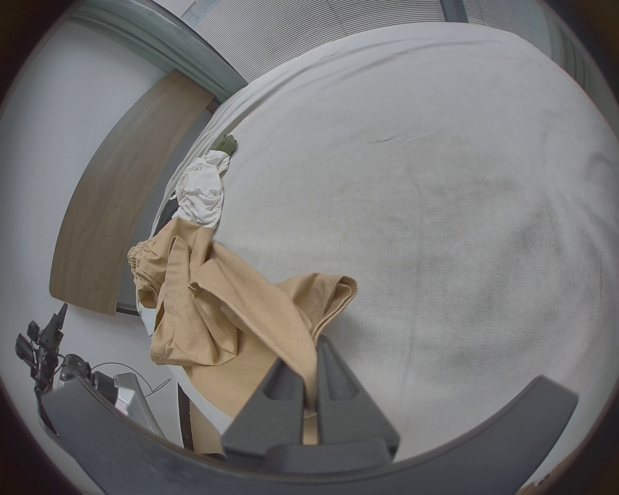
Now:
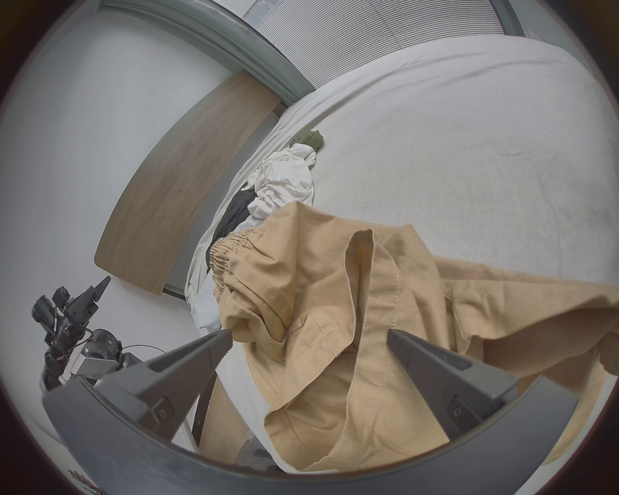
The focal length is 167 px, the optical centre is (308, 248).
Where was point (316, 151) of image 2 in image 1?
[230, 155]
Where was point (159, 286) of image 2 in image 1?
[112, 305]
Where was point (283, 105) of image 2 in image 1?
[216, 102]
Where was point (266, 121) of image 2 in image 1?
[198, 120]
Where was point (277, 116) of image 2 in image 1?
[210, 113]
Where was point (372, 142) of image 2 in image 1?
[269, 145]
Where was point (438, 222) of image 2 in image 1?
[302, 217]
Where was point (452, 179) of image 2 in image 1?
[320, 175]
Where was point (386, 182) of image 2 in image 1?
[271, 184]
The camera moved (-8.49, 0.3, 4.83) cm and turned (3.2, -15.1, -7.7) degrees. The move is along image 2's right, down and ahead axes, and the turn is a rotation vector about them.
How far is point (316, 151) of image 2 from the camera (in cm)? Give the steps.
In image 1: (230, 155)
Lens distortion: too large to triangulate
Estimated depth ≈ 38.7 cm
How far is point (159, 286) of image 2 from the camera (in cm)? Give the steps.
In image 1: (112, 305)
Lens distortion: too large to triangulate
Estimated depth ≈ 63.7 cm
